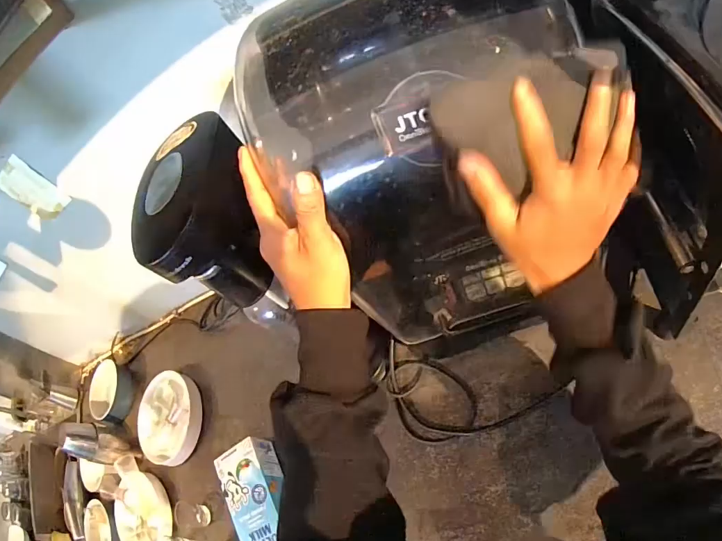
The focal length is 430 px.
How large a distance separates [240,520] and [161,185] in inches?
19.10

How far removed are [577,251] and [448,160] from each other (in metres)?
0.11

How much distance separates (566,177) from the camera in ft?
0.83

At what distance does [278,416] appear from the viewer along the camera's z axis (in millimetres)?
322

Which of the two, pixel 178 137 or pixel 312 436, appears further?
pixel 178 137

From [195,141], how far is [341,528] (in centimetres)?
36.4

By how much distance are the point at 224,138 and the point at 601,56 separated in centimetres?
31.2

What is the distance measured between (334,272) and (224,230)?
0.425ft

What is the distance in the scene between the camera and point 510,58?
0.24m

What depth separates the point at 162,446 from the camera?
28.37 inches

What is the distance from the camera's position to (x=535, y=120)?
0.789ft

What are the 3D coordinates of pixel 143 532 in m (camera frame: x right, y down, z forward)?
(-0.459, 0.465, 0.637)

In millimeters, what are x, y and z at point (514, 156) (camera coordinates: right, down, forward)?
(95, -77, 258)

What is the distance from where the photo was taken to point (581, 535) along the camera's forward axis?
40.1cm

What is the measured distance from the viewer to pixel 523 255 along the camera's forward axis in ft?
0.94

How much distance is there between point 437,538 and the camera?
0.47 metres

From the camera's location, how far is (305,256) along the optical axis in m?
0.31

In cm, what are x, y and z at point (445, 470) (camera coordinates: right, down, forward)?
(10.3, 26.0, 50.6)

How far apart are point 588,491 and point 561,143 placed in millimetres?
420

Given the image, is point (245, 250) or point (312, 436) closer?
point (312, 436)
